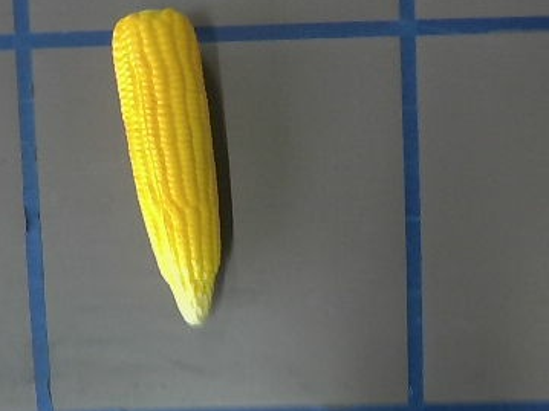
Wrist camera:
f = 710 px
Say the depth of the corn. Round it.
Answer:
16 inches
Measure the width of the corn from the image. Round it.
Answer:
2 inches
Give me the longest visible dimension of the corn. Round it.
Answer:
7 inches
